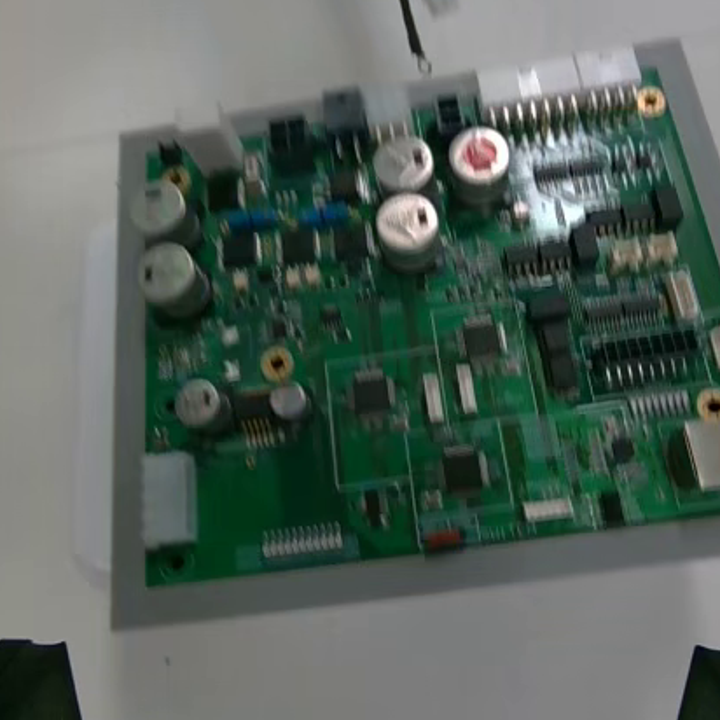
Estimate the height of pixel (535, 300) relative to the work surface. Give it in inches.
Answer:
Its height is 6 inches.
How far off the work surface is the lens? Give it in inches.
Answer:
It's 13 inches up.
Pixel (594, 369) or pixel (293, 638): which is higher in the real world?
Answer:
Pixel (594, 369) is higher.
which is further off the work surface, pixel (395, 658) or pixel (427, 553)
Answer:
It's pixel (427, 553).
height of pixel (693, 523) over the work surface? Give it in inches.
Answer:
It's 6 inches up.
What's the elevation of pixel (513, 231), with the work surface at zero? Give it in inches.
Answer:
Its height is 6 inches.
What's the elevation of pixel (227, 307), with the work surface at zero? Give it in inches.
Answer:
It's 6 inches up.
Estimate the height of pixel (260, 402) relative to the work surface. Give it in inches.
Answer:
Its height is 6 inches.
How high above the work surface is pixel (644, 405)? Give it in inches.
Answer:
It's 6 inches up.
